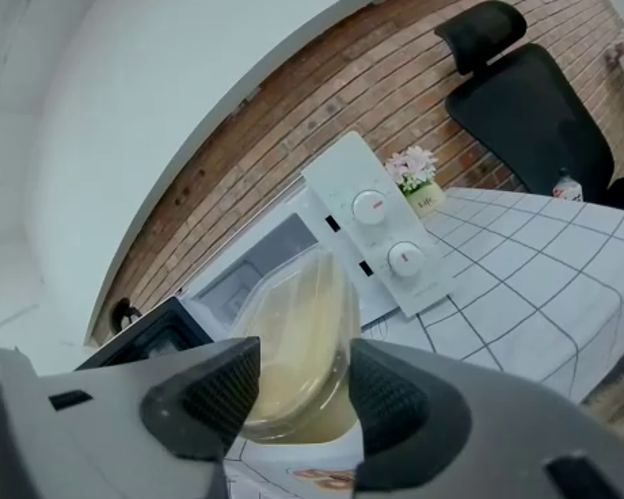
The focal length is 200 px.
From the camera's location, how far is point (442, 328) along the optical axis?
8.79 inches

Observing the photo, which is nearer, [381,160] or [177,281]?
[381,160]

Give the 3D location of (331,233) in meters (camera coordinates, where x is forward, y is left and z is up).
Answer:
(0.277, -0.027, 0.021)

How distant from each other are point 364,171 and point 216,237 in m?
0.767

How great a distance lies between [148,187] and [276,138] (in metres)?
0.539

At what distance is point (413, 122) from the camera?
22.50 inches

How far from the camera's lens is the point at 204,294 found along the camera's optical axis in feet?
1.291

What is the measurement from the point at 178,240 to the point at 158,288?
387 mm

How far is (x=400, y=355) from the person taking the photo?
0.274ft

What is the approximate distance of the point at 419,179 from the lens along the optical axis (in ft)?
1.565

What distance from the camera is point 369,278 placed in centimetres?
28.7

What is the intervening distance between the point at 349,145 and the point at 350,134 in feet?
0.040

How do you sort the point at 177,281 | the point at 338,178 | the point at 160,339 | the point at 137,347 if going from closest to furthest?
1. the point at 338,178
2. the point at 137,347
3. the point at 160,339
4. the point at 177,281

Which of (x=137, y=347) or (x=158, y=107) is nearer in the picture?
(x=137, y=347)

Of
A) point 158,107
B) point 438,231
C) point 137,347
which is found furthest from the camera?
point 158,107

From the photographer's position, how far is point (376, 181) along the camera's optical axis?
21.6cm

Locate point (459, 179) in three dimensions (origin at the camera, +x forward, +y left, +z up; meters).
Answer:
(0.599, -0.505, 0.234)

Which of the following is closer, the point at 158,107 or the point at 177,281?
the point at 158,107

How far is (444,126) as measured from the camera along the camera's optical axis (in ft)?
1.821

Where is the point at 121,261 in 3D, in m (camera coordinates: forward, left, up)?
(0.913, 1.094, -0.076)

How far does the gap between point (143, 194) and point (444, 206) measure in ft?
3.483

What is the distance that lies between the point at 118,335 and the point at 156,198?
0.717 metres

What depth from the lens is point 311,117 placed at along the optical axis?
2.033ft
